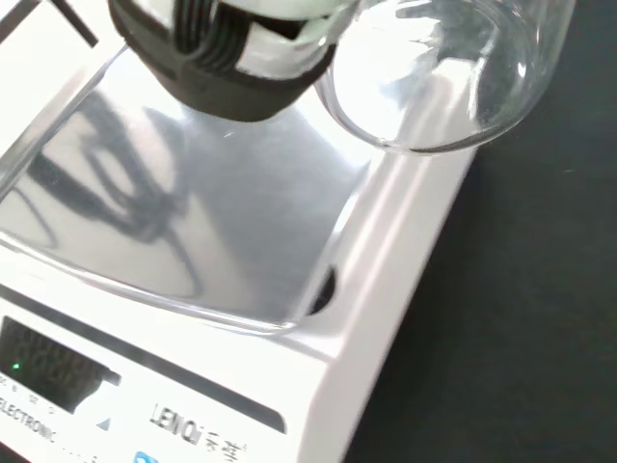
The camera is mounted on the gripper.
the point at (199, 392) camera range (centimeters) = 21.5
Euclidean distance the point at (9, 251) to the point at (199, 392) (centimeters) = 11.8
the point at (205, 378) z-depth (centimeters) = 21.5
depth of the point at (381, 416) (centimeters) = 24.5
lens-to-point at (431, 319) distance (centimeters) = 26.3
the point at (381, 416) → the point at (431, 319) length (centimeters) = 4.8
the point at (9, 251) depth from viewpoint (centimeters) = 26.5
spatial distance the point at (472, 297) to the point at (401, 332) (centimeters) = 3.6
